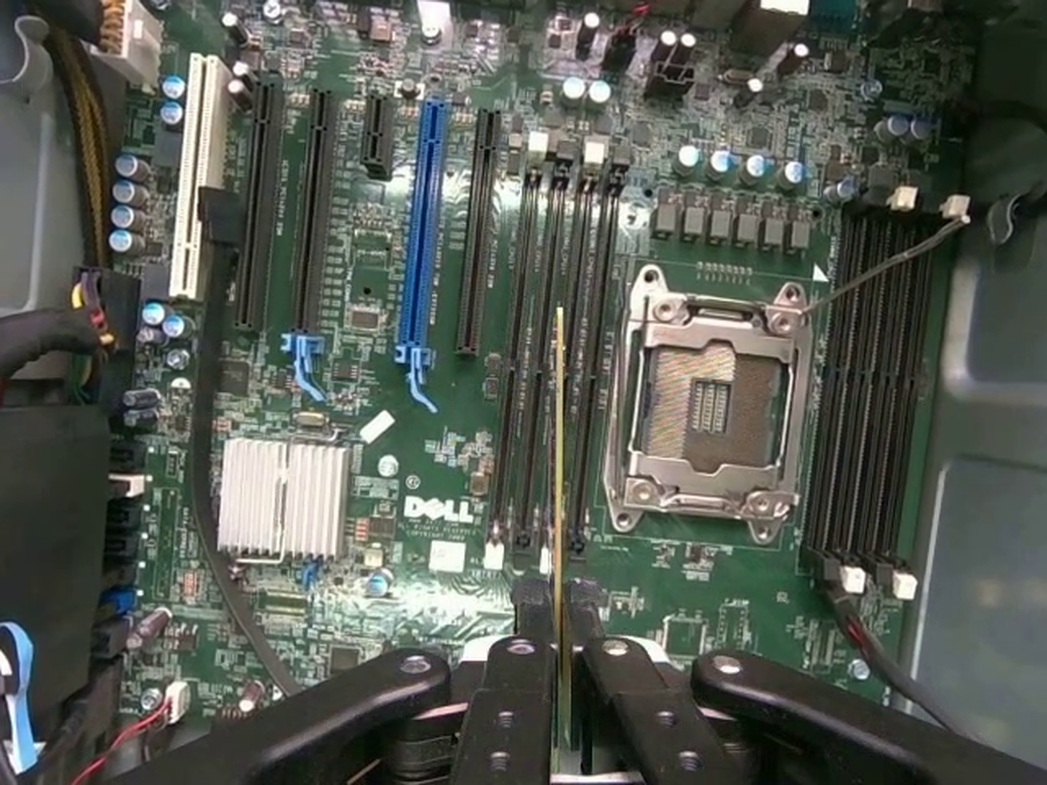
**Question:** Does a push to the right in the image carry the CPU socket away from or toward the heatsink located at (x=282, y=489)?
**Answer:** away from

**Question:** Suppose the image were accidentally flipped left-to-right. On which side of centre would the heatsink then be, right or left?
**Answer:** right

**Question:** Going from the bottom of the image toward the top, which do you get to later: the CPU socket or the heatsink?
**Answer:** the CPU socket

**Question:** If a horizontal line sweeps down the photo from its top edge, which would it touch first, the heatsink or the CPU socket?
**Answer:** the CPU socket

**Question:** Would the horizontal pixel coordinate of the centre be larger than that of the CPU socket?
**Answer:** no

